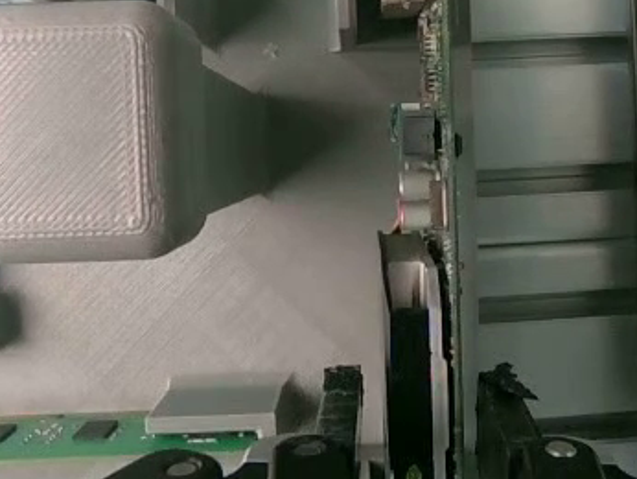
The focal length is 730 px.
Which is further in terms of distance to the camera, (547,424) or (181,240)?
(547,424)

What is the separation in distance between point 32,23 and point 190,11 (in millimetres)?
115

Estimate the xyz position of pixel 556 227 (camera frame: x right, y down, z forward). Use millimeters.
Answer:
(75, -4, 222)

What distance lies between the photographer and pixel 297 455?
0.107 m

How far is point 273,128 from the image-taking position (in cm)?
21.9

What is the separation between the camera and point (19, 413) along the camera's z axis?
234 mm

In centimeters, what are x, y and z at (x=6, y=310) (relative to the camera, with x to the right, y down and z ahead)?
(-9.3, 2.1, 23.0)

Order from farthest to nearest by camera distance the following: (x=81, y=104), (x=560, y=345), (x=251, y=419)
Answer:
(x=560, y=345)
(x=251, y=419)
(x=81, y=104)

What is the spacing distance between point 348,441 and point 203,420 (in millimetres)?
102

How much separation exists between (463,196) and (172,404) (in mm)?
105

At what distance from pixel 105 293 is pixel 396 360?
0.380 feet

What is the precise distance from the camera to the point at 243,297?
0.226m

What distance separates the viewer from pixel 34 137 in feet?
0.262

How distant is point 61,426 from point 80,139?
16.7cm

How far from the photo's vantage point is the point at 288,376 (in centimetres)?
22.8

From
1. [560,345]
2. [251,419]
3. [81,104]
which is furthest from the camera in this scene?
[560,345]

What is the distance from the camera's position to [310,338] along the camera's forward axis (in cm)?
22.6

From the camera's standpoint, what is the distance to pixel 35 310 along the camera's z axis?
0.229 meters

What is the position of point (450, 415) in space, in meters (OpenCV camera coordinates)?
(0.026, 0.034, 0.142)

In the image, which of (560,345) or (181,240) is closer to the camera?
(181,240)

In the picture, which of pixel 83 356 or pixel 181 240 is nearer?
pixel 181 240

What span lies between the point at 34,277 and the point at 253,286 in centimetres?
6.5

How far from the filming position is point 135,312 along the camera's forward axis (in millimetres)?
228
